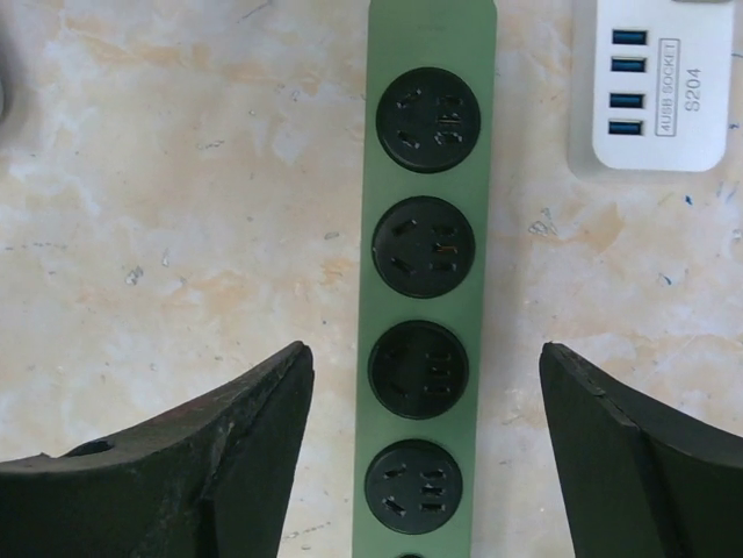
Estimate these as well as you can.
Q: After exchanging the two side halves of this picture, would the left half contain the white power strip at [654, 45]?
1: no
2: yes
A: 2
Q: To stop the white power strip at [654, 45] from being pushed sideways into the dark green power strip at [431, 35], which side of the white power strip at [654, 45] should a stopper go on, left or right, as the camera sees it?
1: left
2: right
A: 1
